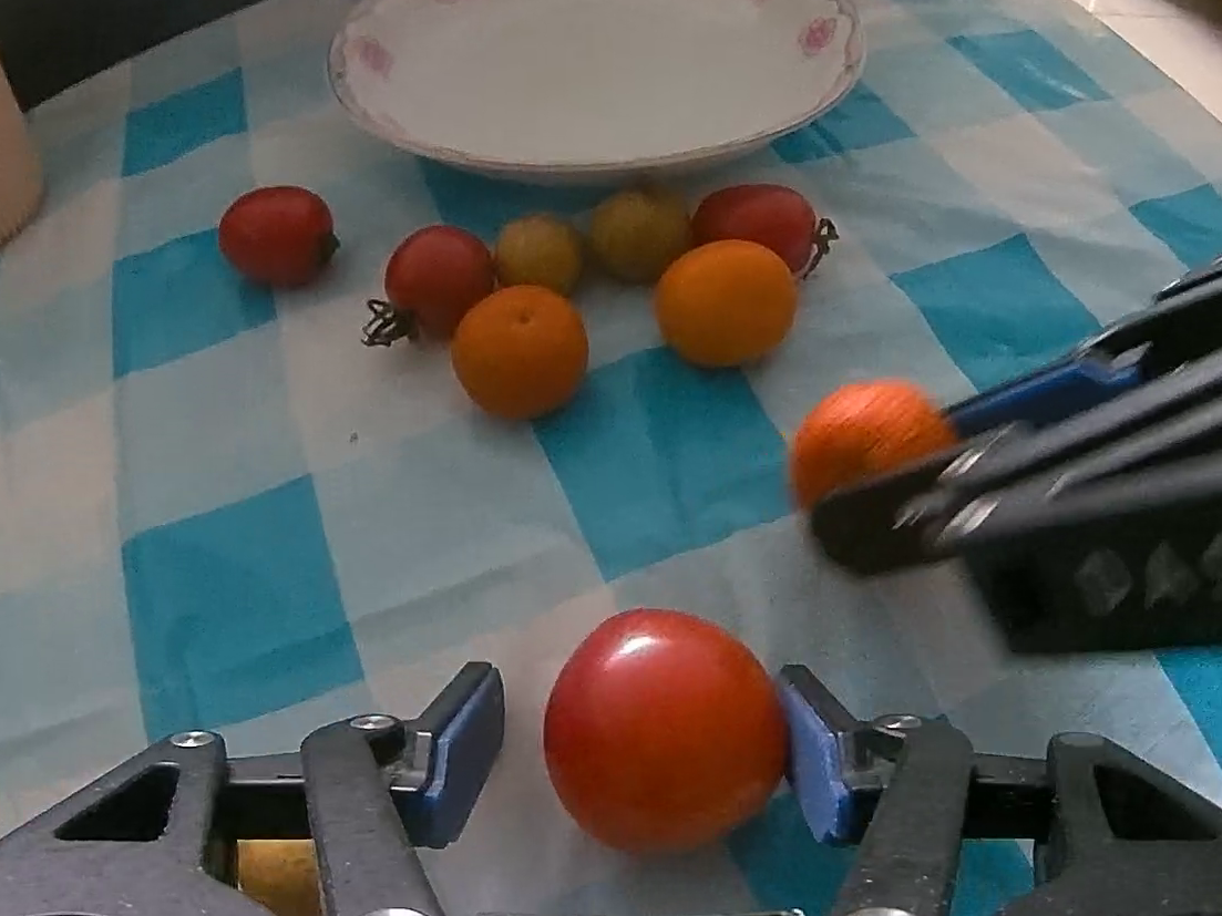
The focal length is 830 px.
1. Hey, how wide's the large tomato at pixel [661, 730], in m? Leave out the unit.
0.040
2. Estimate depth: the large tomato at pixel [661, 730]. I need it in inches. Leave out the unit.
4.8
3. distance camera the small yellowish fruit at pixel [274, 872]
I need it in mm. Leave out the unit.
127
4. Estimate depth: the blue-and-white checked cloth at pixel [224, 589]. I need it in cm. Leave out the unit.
17.8
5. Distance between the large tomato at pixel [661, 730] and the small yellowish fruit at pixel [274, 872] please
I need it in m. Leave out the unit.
0.076
